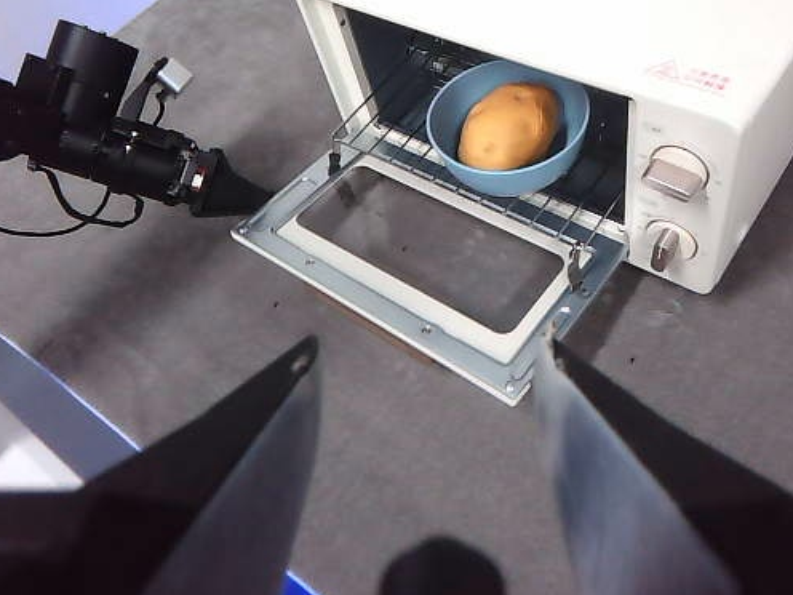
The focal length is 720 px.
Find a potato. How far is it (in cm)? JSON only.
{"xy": [512, 125], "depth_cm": 51.3}
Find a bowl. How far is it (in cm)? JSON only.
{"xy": [453, 120], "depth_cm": 55.8}
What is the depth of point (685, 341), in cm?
54.2
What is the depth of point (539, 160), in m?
0.528
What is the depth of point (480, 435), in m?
0.524
